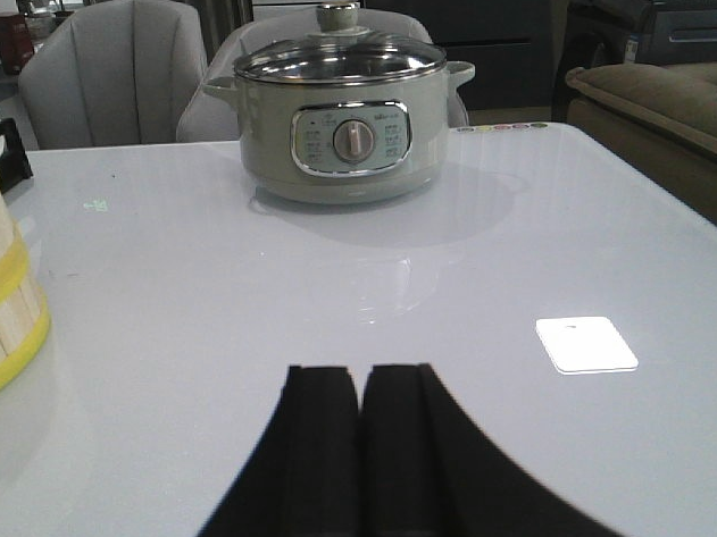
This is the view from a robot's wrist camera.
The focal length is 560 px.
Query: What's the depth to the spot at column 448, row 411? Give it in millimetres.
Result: 97
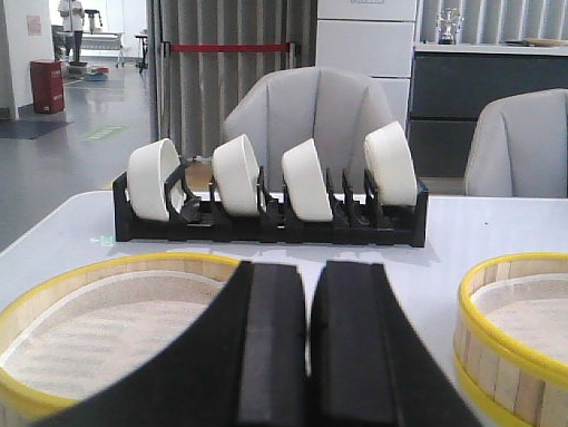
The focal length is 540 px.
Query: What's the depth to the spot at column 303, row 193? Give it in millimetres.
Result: 697
